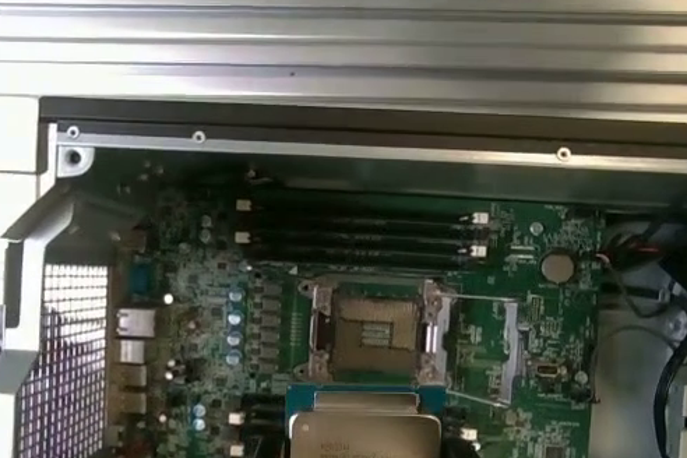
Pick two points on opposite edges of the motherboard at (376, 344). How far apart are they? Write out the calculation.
Actual span ≈ 30.3 cm
Endpoints: (117, 332), (591, 354)
Span in pixels = sqrt((591 - 117)^2 + (354 - 332)^2) = 475 px
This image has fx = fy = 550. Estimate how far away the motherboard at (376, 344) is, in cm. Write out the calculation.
Distance = focal length * actual span / span in pixels = 550 * 30.3 / 475 = 35.1 cm
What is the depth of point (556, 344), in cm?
35.6
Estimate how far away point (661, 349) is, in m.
0.36
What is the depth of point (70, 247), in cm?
26.7
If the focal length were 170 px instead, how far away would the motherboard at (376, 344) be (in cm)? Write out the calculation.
Distance = focal length * actual span / span in pixels = 170 * 30.3 / 475 = 10.8 cm
